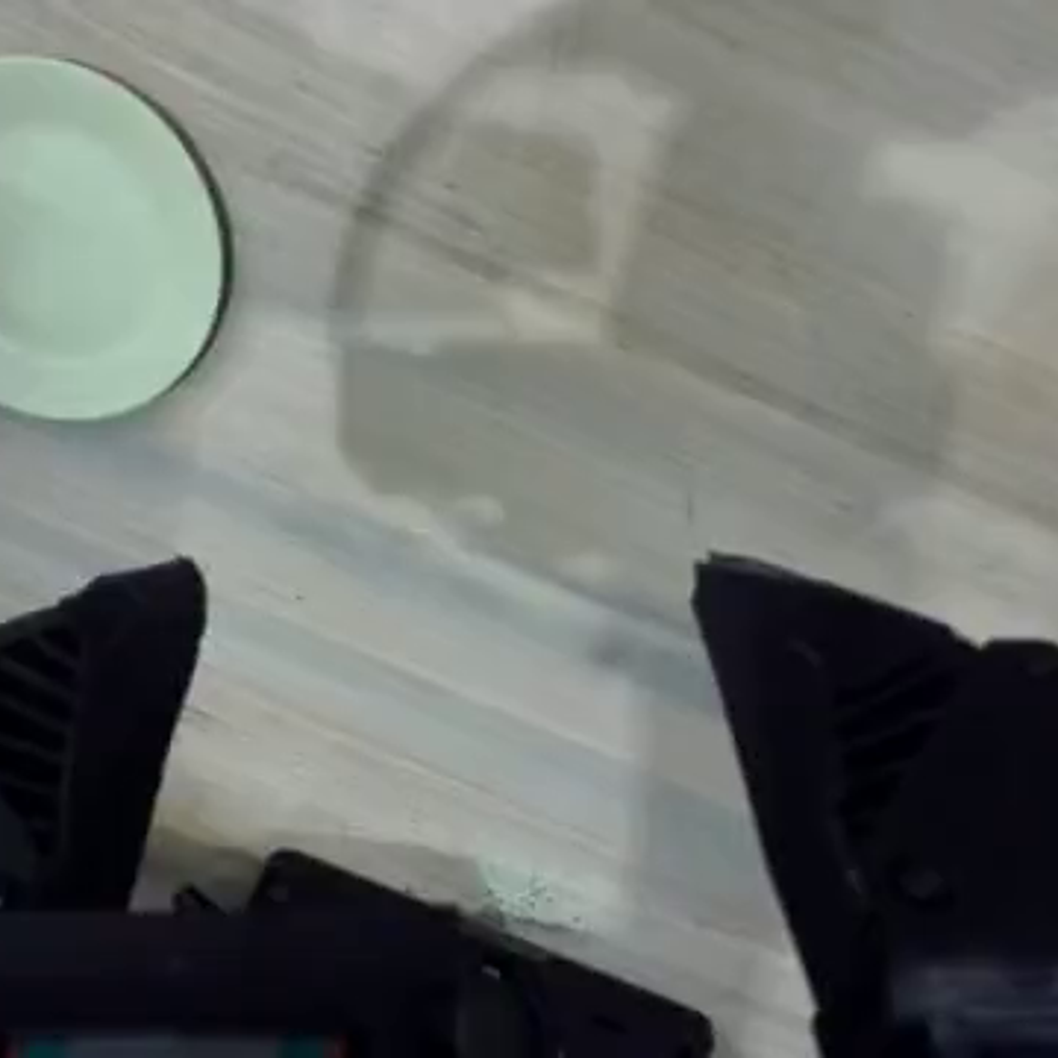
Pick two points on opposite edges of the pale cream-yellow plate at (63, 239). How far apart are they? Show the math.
Actual span ≈ 11.4 cm
Edge pixels: (48, 58), (75, 422)
Span in the image = √((75 − 48)² + (422 − 58)²) = 365 px
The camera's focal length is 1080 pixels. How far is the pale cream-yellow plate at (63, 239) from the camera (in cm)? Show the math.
Distance from the camera = focal length × actual span / span in the image = 1080 × 11.4 / 365 = 33.7 cm
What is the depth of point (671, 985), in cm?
44.7
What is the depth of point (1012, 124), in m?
0.312
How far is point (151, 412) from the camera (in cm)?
37.2
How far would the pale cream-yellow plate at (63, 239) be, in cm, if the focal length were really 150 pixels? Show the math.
Distance from the camera = focal length × actual span / span in the image = 150 × 11.4 / 365 = 4.7 cm
